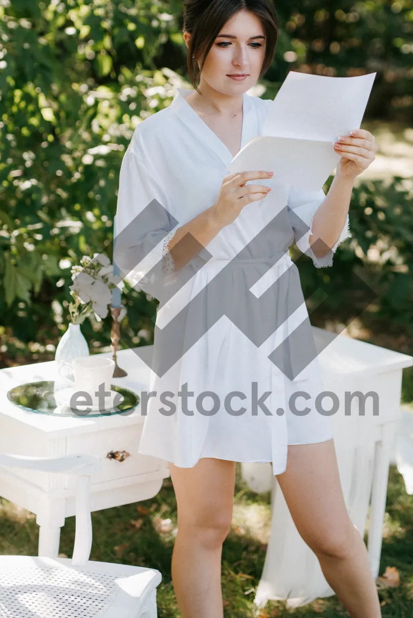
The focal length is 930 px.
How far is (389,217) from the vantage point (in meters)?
5.77

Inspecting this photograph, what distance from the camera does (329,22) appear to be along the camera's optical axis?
1545cm

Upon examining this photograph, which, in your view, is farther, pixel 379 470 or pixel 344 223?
pixel 379 470

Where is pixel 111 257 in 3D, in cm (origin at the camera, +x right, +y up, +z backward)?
(-43, 23, -422)

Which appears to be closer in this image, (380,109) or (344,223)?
(344,223)

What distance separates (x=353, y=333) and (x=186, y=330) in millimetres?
4297

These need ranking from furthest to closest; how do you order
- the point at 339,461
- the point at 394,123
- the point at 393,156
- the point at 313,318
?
the point at 394,123, the point at 393,156, the point at 313,318, the point at 339,461

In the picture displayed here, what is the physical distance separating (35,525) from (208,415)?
1683 mm

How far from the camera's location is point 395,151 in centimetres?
1305

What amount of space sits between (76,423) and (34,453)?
146 mm

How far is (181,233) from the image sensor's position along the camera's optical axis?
2366 mm

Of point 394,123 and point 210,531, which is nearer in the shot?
point 210,531

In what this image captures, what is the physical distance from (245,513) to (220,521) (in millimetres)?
1490

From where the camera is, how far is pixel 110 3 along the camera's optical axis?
4.18 meters

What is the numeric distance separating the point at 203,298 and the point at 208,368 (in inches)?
7.3

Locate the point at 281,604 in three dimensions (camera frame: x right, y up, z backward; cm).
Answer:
(27, -105, -329)

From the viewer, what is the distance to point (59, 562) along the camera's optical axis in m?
2.51

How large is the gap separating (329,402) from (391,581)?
0.82 m

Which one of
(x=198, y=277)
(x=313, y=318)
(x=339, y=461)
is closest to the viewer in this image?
(x=198, y=277)

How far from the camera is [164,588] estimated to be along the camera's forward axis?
334 cm

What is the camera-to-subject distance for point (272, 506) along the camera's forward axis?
3372 mm

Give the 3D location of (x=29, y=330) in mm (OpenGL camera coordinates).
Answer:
(-864, -107, -4558)

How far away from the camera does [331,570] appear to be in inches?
105
